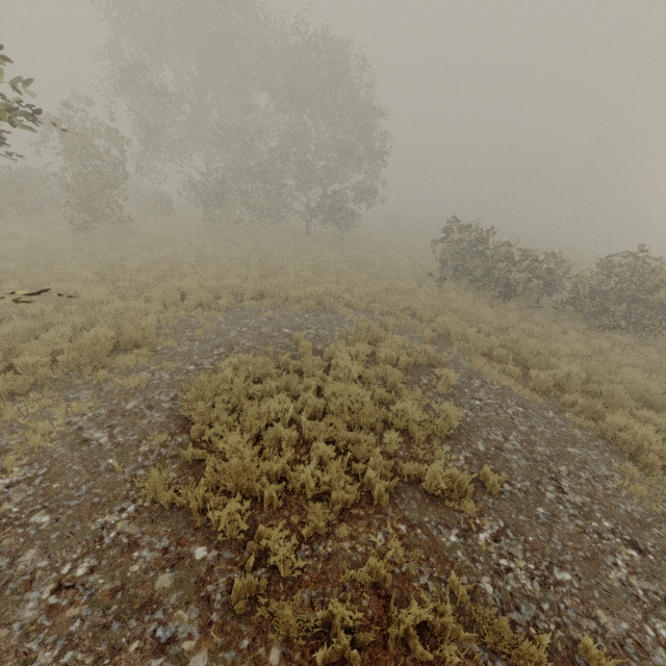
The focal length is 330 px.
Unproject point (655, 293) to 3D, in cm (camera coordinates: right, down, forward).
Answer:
(1219, -148, 1260)

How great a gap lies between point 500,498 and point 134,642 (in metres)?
5.35

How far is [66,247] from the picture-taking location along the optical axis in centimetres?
1452

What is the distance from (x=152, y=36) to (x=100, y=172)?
1102 centimetres

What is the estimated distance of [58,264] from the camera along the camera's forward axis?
13.1 meters

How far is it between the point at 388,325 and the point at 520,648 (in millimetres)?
9085

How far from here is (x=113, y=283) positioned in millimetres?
11812

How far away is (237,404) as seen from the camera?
6.93 meters

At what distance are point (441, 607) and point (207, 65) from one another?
2770cm

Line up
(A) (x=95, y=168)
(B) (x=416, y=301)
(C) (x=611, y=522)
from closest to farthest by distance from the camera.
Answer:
1. (C) (x=611, y=522)
2. (B) (x=416, y=301)
3. (A) (x=95, y=168)

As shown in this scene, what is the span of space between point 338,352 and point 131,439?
4797mm

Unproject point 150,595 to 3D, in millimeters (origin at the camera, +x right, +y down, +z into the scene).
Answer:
(-2069, 2977, 3773)

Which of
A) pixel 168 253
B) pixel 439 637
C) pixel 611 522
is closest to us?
pixel 439 637

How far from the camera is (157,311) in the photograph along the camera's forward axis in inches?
404

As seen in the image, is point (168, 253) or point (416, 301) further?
point (168, 253)

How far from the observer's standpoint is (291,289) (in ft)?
41.3

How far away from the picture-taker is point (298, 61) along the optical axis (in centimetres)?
2044

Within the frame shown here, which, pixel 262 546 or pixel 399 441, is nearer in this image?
pixel 262 546

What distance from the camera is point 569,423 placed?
7.95m

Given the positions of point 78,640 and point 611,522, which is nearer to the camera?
point 78,640

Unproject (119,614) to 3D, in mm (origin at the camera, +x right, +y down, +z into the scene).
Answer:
(-2303, 3031, 3586)

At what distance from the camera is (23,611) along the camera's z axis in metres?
3.51
